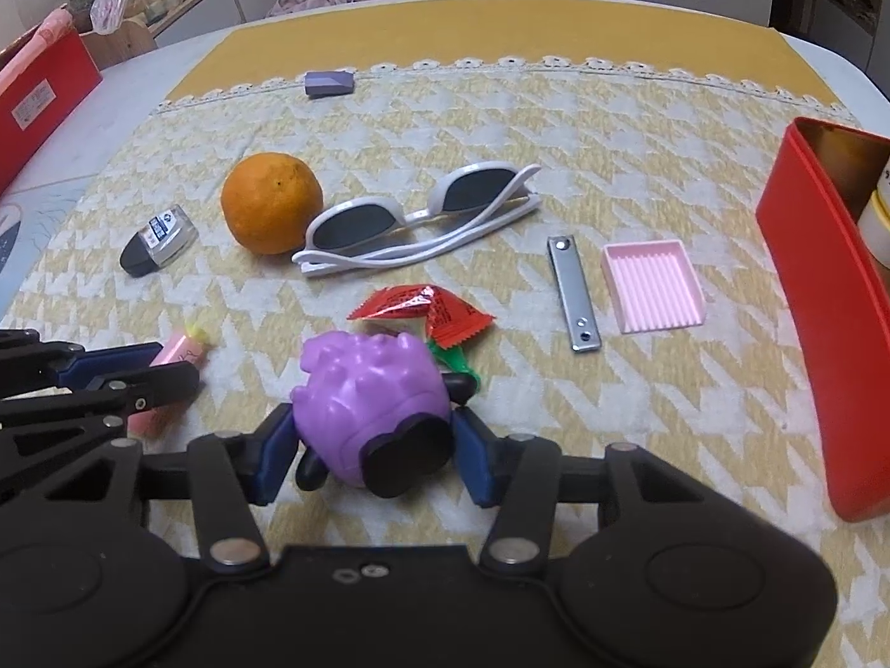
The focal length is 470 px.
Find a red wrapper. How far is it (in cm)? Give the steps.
Position in the image: (451, 320)
Opposite edges: (372, 296), (481, 330)
Apparent size = sqrt((481 - 372)^2 + (330 - 296)^2) = 114 px
Real size: about 5.0 cm
Depth = focal length * real size / apparent size = 470 * 5.0 / 114 = 20.6 cm
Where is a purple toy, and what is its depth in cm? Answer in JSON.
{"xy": [370, 409], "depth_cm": 12.3}
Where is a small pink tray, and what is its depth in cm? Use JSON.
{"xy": [656, 291], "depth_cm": 18.7}
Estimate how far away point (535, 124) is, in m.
0.278
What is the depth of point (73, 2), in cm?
66.0
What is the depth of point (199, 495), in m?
0.071
